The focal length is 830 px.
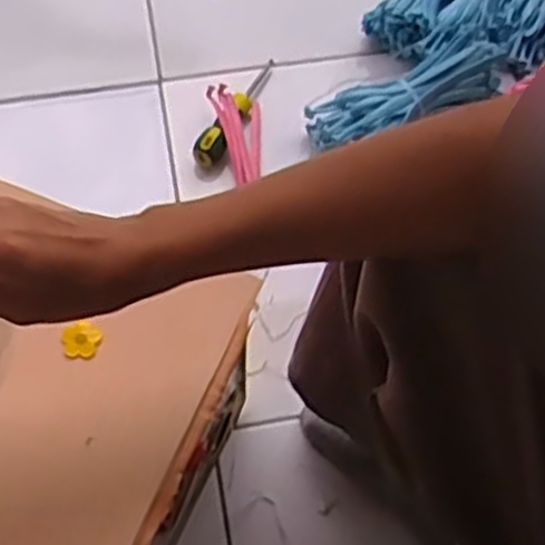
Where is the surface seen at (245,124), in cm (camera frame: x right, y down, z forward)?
(-2.8, -15.5, 85.0)

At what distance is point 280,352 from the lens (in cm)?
75.2

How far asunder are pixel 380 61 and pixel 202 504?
0.507m

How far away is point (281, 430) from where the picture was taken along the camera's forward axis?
0.729 meters

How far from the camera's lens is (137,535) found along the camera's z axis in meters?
0.461

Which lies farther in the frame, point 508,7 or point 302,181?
point 508,7

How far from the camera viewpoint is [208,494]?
70.7 cm

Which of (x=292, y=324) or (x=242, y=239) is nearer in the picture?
(x=242, y=239)

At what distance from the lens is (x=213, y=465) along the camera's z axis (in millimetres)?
708

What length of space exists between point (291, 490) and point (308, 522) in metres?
0.028

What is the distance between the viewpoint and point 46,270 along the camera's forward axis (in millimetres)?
373

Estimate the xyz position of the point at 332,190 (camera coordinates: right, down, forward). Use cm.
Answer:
(2.7, -3.8, 37.5)

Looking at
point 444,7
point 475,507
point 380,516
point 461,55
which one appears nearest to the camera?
point 475,507

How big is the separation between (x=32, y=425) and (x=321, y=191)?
0.228 m

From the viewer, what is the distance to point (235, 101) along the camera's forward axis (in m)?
0.857

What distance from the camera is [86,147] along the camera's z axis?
936mm

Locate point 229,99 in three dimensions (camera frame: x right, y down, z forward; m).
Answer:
(-0.045, -0.179, 0.845)

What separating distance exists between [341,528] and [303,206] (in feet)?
1.304

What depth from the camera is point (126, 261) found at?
387 mm

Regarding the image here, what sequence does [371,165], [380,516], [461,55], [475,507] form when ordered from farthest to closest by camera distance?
[461,55] → [380,516] → [475,507] → [371,165]

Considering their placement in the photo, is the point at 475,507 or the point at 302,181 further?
the point at 475,507
